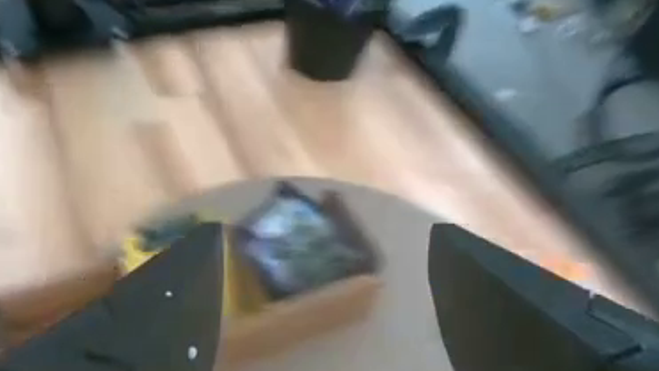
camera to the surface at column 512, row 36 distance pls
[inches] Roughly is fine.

98

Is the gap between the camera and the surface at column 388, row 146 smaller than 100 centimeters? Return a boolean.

true

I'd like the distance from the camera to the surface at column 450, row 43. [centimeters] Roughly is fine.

71

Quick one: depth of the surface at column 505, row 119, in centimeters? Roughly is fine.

60

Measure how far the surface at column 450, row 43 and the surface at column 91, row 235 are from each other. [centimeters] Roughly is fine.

48

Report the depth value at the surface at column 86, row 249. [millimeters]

426

